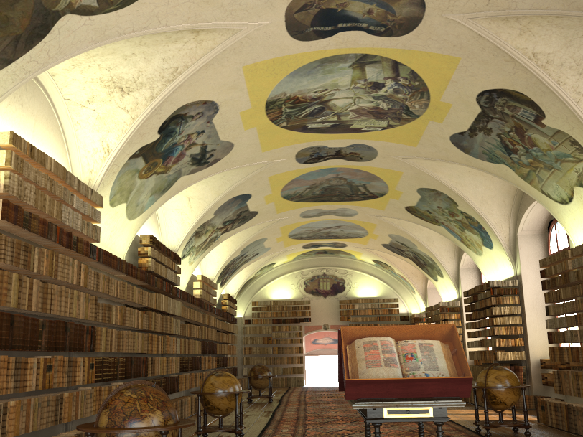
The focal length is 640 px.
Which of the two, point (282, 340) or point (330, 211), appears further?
point (282, 340)

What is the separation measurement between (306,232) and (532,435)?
725 inches

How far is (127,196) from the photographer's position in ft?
47.1

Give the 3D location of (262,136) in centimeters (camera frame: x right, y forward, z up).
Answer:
(-75, 1638, 211)

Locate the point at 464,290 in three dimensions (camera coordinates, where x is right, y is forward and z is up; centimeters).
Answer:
(745, 2750, -309)

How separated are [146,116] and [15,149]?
12.1 ft

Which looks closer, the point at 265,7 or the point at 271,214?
the point at 265,7

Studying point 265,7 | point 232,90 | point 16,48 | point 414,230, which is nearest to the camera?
point 16,48

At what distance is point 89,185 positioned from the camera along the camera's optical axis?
12.7 m

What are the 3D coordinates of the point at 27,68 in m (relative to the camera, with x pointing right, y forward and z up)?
(-3.63, 8.69, 2.06)

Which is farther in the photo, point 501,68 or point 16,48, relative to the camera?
point 501,68

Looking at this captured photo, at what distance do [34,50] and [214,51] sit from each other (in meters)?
3.64

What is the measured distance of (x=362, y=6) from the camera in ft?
35.7

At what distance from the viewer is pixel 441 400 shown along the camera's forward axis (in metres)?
6.38

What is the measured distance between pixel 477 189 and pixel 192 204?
875 cm

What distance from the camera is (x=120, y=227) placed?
14.9 metres

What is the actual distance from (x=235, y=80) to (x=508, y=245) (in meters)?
11.5

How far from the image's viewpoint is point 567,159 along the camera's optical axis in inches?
541

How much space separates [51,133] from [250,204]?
1114 centimetres

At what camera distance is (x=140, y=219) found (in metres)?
15.9

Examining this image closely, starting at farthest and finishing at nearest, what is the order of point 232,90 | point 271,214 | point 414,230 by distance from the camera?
point 414,230 → point 271,214 → point 232,90

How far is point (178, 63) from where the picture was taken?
11.5 meters

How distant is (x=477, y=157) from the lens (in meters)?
16.5
